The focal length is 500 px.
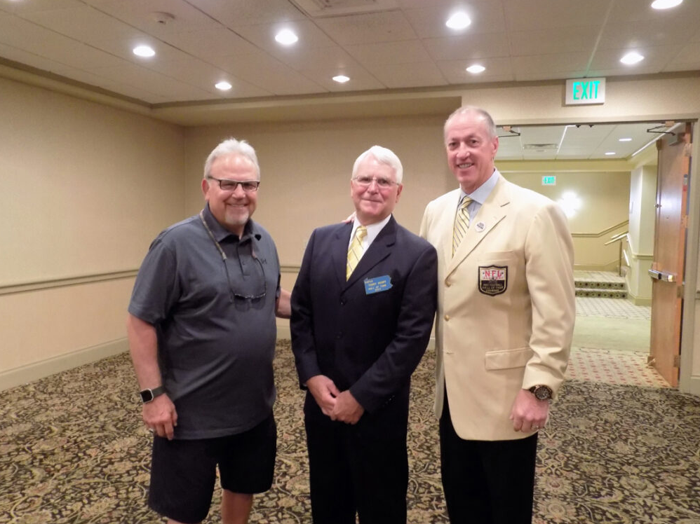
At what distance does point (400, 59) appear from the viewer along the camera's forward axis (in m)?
4.00

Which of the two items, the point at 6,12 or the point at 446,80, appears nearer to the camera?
the point at 6,12

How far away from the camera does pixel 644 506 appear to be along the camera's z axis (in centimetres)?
260

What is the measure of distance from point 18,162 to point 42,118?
0.49 m

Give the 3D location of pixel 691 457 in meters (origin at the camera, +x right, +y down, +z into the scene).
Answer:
(2.17, 1.24, 3.18)

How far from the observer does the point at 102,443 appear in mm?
3302

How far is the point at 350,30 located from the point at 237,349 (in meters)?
2.51

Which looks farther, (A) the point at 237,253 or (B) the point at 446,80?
(B) the point at 446,80

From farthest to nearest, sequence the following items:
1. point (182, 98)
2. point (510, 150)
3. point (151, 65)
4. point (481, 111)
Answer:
point (510, 150) > point (182, 98) > point (151, 65) > point (481, 111)

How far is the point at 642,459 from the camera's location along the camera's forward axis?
315 centimetres

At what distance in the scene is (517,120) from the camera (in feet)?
15.4

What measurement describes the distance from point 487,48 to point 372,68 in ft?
3.23

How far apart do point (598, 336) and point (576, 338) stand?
316 mm

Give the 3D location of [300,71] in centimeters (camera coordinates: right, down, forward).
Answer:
(-43, -165, 437)

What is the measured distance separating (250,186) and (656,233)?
16.4ft

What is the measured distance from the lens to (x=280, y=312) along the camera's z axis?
2068mm

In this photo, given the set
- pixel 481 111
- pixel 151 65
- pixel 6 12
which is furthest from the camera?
pixel 151 65

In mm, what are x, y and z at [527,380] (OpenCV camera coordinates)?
(538, 360, 1529)

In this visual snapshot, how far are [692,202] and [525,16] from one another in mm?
2441

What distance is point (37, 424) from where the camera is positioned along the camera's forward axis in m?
3.62

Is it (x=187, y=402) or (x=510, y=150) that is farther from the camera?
(x=510, y=150)

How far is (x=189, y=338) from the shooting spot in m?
1.65

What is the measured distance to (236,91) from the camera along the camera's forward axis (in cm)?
507
